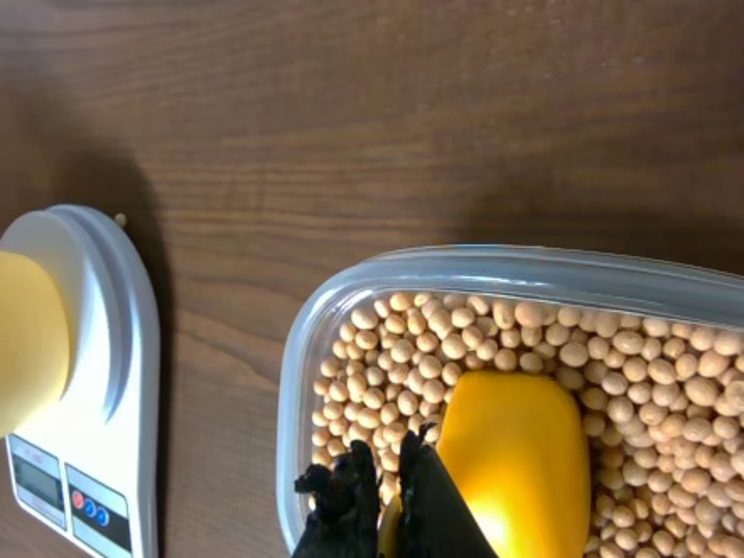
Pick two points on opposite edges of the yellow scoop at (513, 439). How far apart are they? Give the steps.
Real span: about 5.6 cm
Edge pixels: (475, 373), (580, 557)
Apparent span = sqrt((580 - 475)^2 + (557 - 373)^2) = 212 px
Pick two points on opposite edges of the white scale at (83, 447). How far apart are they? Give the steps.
Real span: about 22.1 cm
Edge pixels: (75, 205), (90, 554)
Apparent span = sqrt((90 - 75)^2 + (554 - 205)^2) = 349 px
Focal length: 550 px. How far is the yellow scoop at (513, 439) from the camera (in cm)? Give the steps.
Distance from the camera = focal length * real span / apparent span = 550 * 5.6 / 212 = 14.5 cm
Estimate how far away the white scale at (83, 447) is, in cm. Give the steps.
Distance from the camera = focal length * real span / apparent span = 550 * 22.1 / 349 = 34.8 cm
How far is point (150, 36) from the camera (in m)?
0.312
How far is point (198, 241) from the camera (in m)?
0.300
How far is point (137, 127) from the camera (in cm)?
32.3
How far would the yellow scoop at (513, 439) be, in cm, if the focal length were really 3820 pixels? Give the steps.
Distance from the camera = focal length * real span / apparent span = 3820 * 5.6 / 212 = 100.9 cm
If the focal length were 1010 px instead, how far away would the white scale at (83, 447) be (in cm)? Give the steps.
Distance from the camera = focal length * real span / apparent span = 1010 * 22.1 / 349 = 64.0 cm
